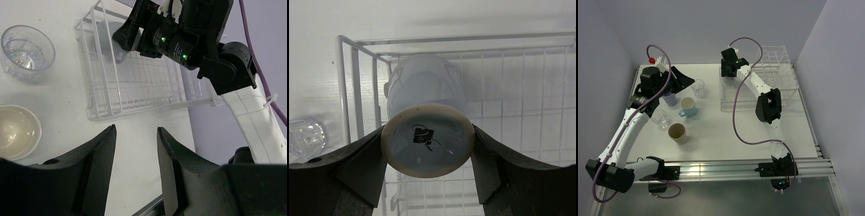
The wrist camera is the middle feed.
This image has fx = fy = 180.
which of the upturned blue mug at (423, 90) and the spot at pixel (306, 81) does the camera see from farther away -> spot at pixel (306, 81)
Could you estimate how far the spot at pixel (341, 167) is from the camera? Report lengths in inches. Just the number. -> 2.5
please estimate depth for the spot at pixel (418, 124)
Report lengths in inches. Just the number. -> 4.5
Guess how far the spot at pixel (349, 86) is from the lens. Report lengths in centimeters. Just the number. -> 26.2
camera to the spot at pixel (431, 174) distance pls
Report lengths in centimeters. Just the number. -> 12.8
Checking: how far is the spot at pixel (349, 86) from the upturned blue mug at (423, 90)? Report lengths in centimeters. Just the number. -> 17.5
